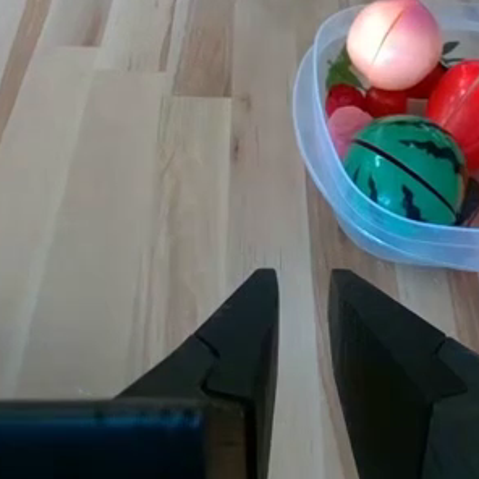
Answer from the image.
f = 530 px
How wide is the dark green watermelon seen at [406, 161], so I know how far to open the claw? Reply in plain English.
Around 56 millimeters across.
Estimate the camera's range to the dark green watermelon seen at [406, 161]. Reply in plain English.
I'd estimate 235 millimeters.
